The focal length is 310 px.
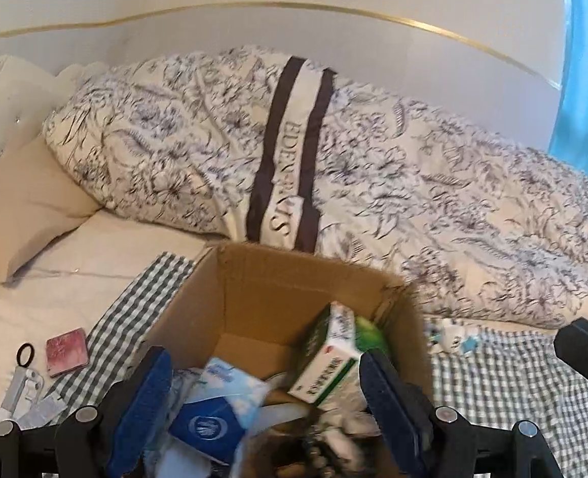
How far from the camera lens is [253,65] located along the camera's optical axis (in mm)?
665

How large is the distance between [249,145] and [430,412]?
26.08 inches

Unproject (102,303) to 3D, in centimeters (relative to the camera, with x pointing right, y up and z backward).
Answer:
(-28.7, -9.2, -40.1)

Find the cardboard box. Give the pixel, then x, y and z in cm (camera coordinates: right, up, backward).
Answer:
(318, 278), at (2.6, -4.2, -32.8)

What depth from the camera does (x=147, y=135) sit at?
54.8 centimetres

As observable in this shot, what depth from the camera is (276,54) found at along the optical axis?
27.29 inches

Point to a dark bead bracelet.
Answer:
(322, 456)

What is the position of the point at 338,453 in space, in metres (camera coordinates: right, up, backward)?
(0.045, -0.190, -0.232)

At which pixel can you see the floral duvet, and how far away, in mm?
[428,186], 635 mm

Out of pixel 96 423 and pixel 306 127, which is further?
pixel 306 127

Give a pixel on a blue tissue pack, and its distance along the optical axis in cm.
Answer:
[211,422], 18.5 cm

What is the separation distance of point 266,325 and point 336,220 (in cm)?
21.7

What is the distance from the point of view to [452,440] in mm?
60

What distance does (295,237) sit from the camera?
18.50 inches

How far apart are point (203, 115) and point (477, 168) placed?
0.647 m

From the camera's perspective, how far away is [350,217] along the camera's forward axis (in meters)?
0.537

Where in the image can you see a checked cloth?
[530, 379]

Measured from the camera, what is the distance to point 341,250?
46.5 centimetres

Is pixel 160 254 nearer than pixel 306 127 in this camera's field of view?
Yes

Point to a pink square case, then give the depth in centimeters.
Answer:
[66, 352], 30.9 centimeters

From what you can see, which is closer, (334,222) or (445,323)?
(445,323)

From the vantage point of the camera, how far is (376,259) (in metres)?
0.466

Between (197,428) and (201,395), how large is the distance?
0.025 metres
